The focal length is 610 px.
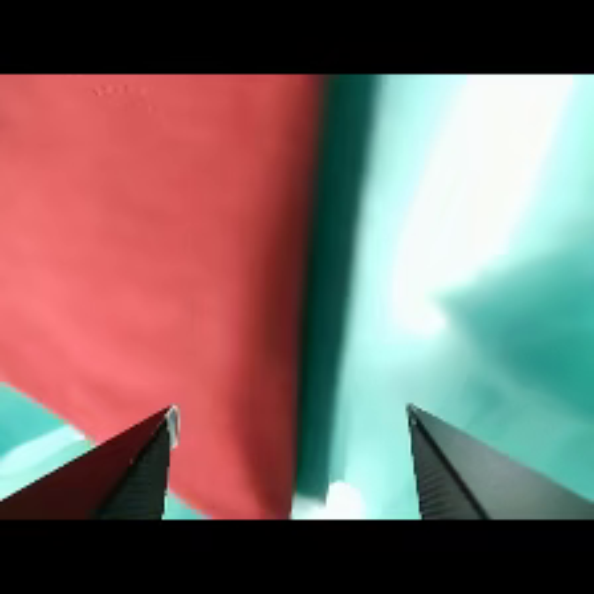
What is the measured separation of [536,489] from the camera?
113 mm

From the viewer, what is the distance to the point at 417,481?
6.16 inches

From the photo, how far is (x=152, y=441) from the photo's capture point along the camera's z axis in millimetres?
146

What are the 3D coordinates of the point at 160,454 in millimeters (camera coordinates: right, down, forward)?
(-25, 32, 154)

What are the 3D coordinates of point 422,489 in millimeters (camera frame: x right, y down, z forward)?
(41, 40, 153)

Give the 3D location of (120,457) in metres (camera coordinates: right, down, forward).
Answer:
(-0.030, 0.028, 0.134)

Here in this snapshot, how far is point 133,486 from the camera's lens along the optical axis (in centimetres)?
13.5

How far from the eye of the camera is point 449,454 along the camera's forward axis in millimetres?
133

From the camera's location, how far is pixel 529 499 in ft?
0.358

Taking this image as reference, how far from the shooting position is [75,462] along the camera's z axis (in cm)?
13.0

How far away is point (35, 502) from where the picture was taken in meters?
0.113

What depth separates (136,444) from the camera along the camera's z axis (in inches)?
5.57
